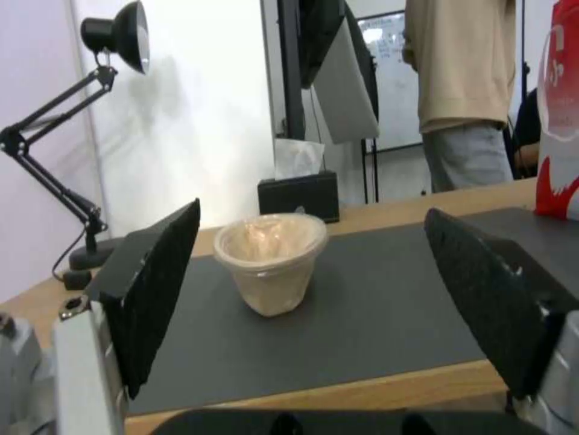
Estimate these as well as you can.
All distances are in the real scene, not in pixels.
I want to know how far point column 73, row 208 is from point column 499, row 25. Reply in plain English.
=> ~58.5 inches
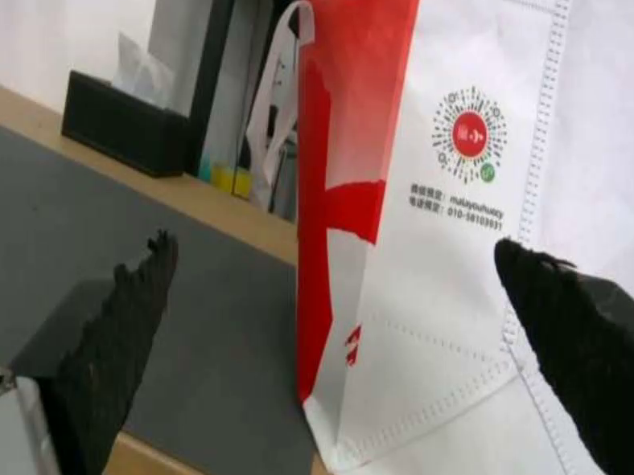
I want to know how far point column 566, row 95 is from point column 561, row 422. Reply in plain English.
=> ~6.3 inches
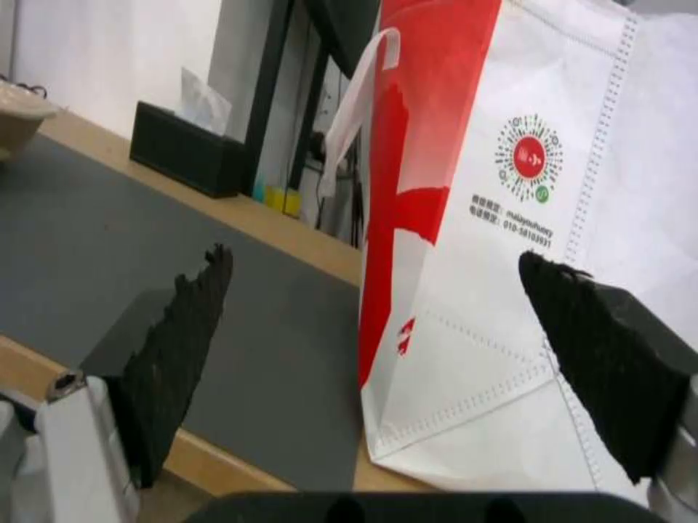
I want to know how far point column 400, row 222 is from point column 436, row 214. Reply in plain English.
=> ~1.1 inches
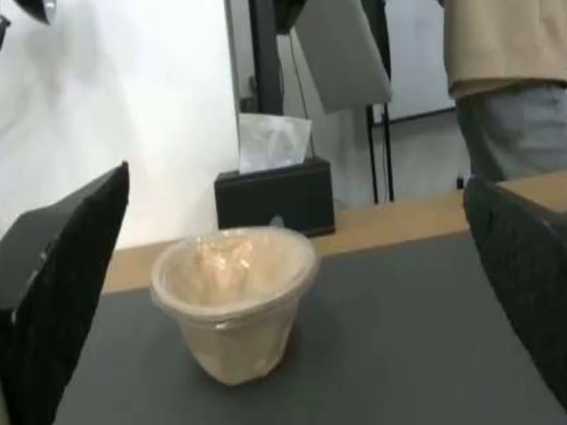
I want to know how far point column 12, row 299 is from point column 67, row 117. Reply in plain English.
=> ~35.4 inches
